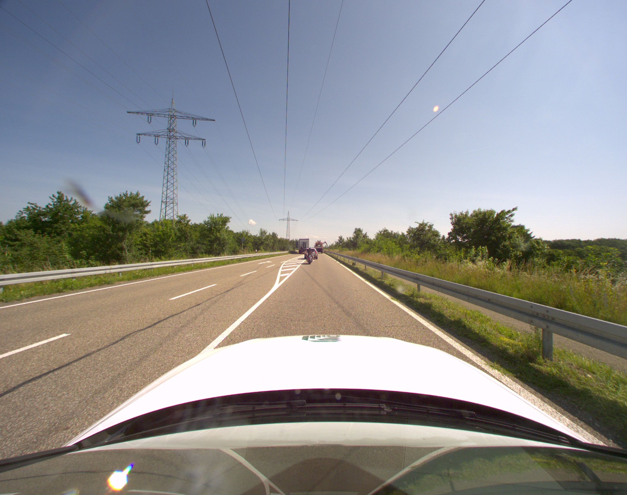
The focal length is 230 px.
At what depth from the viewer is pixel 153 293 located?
8294 mm

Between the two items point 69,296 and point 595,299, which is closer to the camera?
point 595,299

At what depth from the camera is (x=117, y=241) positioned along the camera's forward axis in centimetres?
1811

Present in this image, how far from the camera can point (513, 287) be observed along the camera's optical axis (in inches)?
309

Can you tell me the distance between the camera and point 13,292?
7.07m

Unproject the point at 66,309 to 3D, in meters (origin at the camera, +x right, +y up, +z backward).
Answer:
(-6.39, -1.60, -5.96)

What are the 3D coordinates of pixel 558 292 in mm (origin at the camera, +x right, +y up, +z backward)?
(6139, -1177, -5977)

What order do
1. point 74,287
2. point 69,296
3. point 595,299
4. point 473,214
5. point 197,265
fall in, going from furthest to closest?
point 473,214 → point 197,265 → point 74,287 → point 69,296 → point 595,299

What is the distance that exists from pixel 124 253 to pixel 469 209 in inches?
1316

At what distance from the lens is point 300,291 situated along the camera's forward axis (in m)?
8.14

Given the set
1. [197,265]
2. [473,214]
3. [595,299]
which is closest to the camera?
[595,299]

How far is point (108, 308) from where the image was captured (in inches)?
244

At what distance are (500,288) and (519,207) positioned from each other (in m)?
17.6

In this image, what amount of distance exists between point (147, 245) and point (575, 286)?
31.0 metres

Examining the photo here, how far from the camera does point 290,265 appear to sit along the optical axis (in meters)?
20.4

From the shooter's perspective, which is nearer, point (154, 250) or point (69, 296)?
point (69, 296)

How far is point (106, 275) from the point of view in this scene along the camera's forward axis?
10.8 metres

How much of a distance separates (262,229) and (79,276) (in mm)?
47460

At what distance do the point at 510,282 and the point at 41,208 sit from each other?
4090cm

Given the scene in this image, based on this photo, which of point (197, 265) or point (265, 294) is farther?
point (197, 265)

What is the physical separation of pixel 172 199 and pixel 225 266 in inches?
1573

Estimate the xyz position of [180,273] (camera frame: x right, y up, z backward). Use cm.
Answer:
(-860, -167, -1466)

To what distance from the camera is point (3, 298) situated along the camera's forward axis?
6.70 meters
